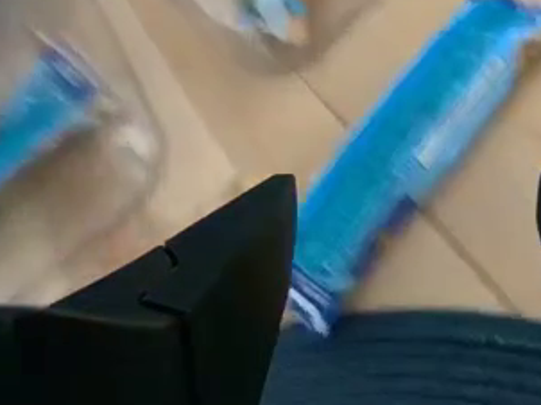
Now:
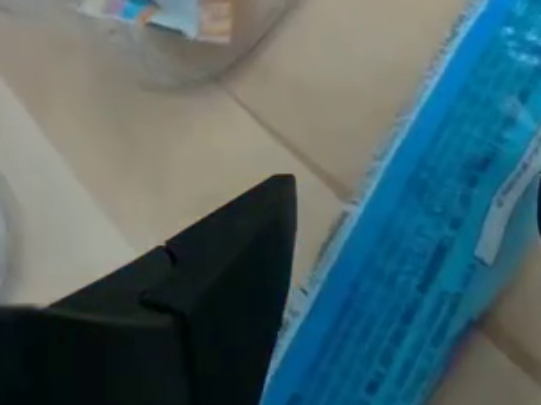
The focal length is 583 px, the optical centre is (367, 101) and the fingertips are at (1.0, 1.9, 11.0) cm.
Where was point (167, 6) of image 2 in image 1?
[270, 21]
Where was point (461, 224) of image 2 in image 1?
[411, 140]
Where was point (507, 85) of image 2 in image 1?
[452, 69]
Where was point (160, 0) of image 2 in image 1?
[266, 18]
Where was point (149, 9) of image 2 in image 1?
[259, 22]
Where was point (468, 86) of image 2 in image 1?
[429, 69]
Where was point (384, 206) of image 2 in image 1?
[370, 132]
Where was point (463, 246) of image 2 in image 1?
[409, 151]
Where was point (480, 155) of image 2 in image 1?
[428, 102]
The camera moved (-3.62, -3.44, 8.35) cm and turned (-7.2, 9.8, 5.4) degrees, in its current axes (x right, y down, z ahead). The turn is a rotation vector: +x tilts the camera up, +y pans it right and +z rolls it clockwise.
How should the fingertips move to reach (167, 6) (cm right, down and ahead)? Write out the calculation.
Same point in image 1: (270, 21)
Lens distortion: small
Corrected for the turn = (270, 21) rotated by (7.2, -9.8, -5.4) degrees = (148, -46)
Parallax in y = -46 - 6 = -52 px
Pixels from centre = -46 - 101 = -147 px
Depth = (focal length · move down - pixels from centre · move ahead) / parallax = (583 · (-3.44) - (-147) · 8.35) / (-52) = (-2005.52 - (-1227.45)) / (-52) = -778.07 / (-52) = 15.0 cm
Right of the camera = (x - centre x) · depth / focal length = (167 - 367) · 15.0 / 583 = -5.1 cm
Down from the camera = (y - centre y) · depth / focal length = (6 - 101) · 15.0 / 583 = -2.4 cm
Offset = (right, down, depth) - fingertips = (-5.1, -2.4, 15.0) - (1.0, 1.9, 11.0) = (-6.1, -4.3, 4.0) cm
Between the fingers? no
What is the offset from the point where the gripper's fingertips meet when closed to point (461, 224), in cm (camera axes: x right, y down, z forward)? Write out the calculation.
Same point in image 1: (411, 140)
Lens distortion: small
Corrected for the turn = (411, 140) rotated by (7.2, -9.8, -5.4) degrees = (311, 67)
Parallax in y = 67 - 224 = -157 px
Pixels from centre = 67 - 101 = -34 px
Depth = (focal length · move down - pixels from centre · move ahead) / parallax = (583 · (-3.44) - (-34) · 8.35) / (-157) = (-2005.52 - (-283.9)) / (-157) = -1721.62 / (-157) = 11.0 cm
Right of the camera = (x - centre x) · depth / focal length = (461 - 367) · 11.0 / 583 = 1.8 cm
Down from the camera = (y - centre y) · depth / focal length = (224 - 101) · 11.0 / 583 = 2.3 cm
Offset = (right, down, depth) - fingertips = (1.8, 2.3, 11.0) - (1.0, 1.9, 11.0) = (0.8, 0.4, 0.0) cm
Between the fingers? yes
